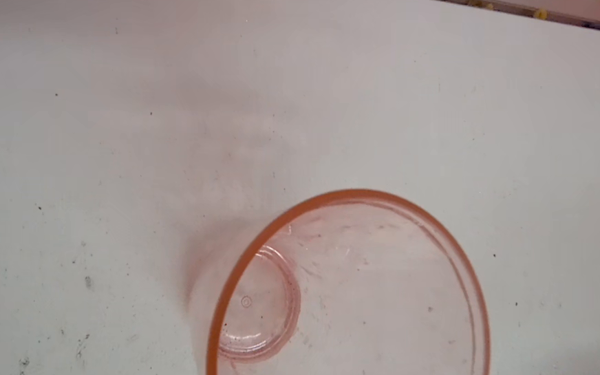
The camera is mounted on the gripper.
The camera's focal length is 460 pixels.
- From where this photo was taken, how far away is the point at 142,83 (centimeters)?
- 24.5 centimeters
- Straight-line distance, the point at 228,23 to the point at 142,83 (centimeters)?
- 5.8 centimeters
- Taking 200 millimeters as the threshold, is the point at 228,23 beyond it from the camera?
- yes
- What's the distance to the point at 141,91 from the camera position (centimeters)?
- 24.5 centimeters
